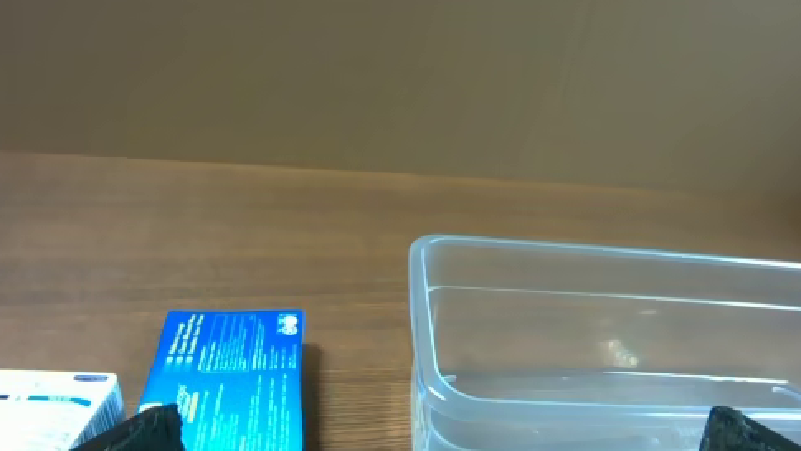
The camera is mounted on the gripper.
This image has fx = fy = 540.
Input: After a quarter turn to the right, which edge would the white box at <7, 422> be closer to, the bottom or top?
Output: top
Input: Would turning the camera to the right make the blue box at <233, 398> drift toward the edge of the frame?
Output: yes
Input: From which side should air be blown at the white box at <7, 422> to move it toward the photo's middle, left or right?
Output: left
